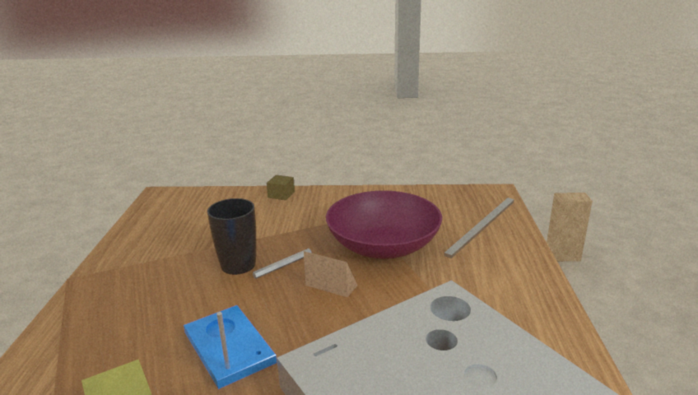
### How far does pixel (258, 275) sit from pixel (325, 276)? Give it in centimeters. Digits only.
8.7

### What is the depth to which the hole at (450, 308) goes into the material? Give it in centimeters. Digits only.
2.6

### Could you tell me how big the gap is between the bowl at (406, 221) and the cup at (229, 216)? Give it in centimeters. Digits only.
8.7

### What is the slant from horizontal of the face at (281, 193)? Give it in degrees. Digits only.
90

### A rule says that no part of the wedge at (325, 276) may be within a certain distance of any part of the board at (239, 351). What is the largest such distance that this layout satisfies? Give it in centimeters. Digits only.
8.5

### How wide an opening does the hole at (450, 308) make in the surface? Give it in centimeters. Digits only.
3.9

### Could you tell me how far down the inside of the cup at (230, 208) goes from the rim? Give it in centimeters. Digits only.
7.1

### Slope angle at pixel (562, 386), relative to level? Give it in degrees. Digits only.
0

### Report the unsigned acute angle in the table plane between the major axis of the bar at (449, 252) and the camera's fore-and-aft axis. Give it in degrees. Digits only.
39

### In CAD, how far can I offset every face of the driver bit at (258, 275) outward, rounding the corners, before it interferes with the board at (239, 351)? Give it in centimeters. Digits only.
6.2

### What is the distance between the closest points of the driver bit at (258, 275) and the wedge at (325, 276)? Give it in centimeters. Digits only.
3.7

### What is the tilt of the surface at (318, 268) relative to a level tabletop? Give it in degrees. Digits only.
90

